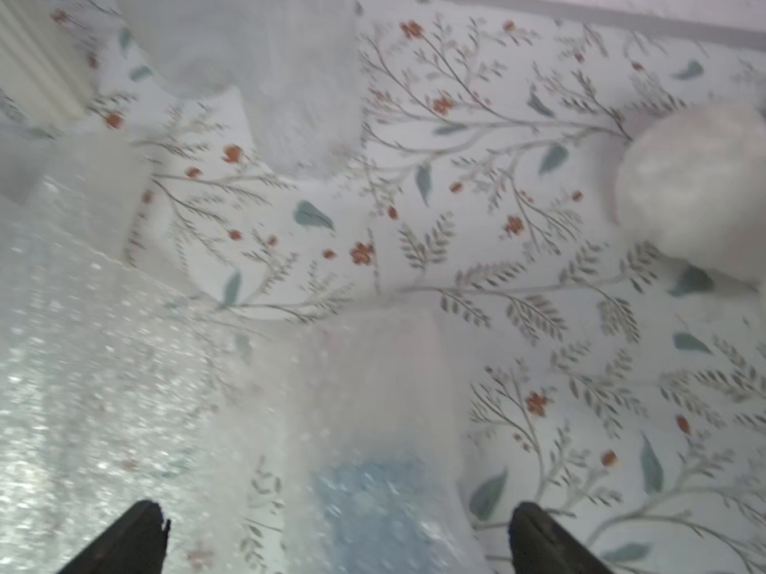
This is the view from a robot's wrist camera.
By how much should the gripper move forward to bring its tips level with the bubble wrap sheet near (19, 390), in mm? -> 140
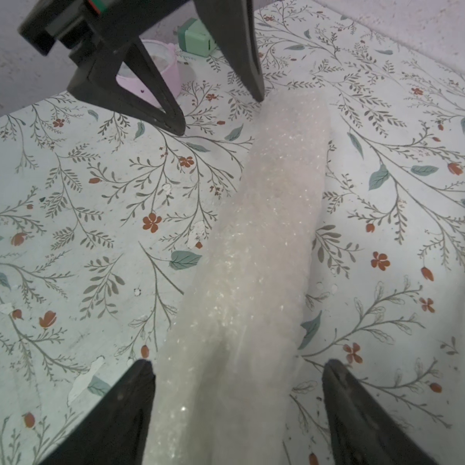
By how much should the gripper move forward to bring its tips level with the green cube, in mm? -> 370
